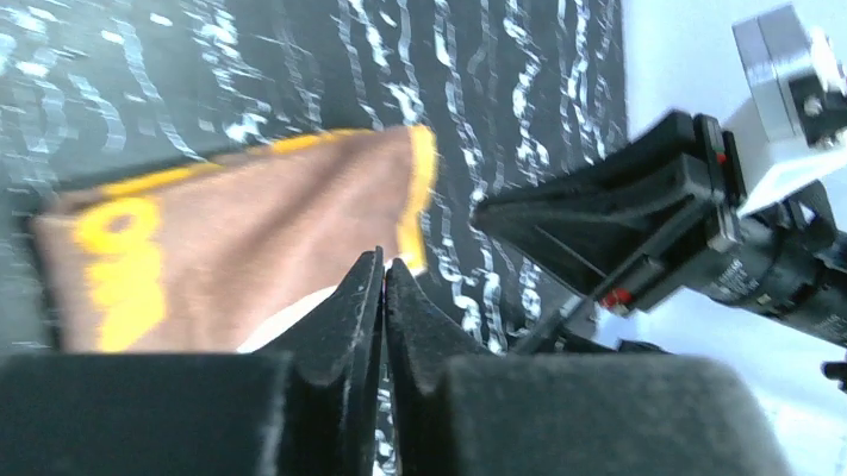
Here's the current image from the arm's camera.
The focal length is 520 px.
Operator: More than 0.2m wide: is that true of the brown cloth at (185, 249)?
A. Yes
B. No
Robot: B.
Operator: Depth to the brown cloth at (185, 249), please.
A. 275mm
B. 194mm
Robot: A.
